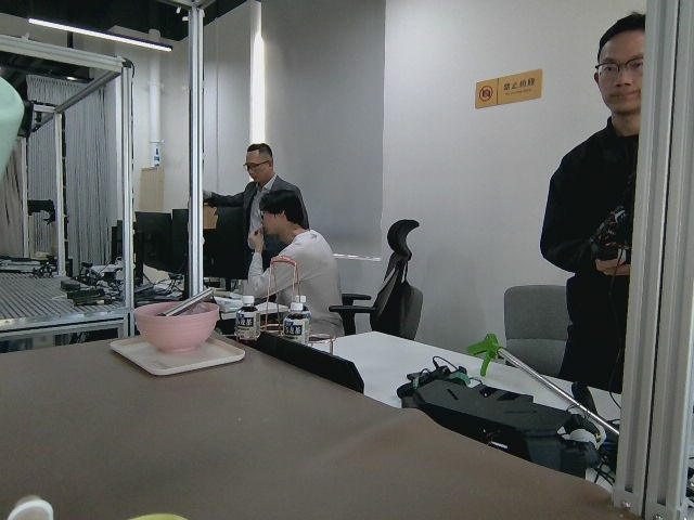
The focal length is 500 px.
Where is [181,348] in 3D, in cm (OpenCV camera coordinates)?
(-38.9, 21.0, 117.0)

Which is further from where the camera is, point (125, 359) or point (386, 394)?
point (386, 394)

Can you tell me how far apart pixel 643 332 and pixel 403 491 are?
0.33 m

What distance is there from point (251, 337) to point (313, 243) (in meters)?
1.43

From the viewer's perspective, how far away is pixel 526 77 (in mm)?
2724

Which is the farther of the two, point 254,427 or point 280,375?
point 280,375

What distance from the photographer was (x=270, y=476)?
0.63 meters

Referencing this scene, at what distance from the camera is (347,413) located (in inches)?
32.87

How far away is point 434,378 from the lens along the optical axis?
1.03 metres

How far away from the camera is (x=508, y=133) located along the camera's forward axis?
110.74 inches

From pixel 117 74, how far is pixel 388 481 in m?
1.83

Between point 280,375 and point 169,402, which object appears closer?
point 169,402

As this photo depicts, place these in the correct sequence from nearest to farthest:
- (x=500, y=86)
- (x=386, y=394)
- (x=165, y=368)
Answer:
(x=165, y=368) < (x=386, y=394) < (x=500, y=86)

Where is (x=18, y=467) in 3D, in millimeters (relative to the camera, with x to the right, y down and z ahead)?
(-422, 268, 638)

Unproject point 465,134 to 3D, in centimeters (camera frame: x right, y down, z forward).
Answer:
(70.5, -74.3, 301.3)

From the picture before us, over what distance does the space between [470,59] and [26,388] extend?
2.82 metres

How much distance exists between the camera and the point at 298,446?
71.1 centimetres

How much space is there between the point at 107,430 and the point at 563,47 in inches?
106.19

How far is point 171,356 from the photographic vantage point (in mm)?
1134

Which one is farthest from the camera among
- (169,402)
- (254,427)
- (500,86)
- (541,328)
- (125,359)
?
(500,86)

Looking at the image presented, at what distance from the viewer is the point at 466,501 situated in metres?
0.58

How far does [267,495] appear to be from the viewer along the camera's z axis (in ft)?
1.92

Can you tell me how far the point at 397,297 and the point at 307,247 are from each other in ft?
1.84
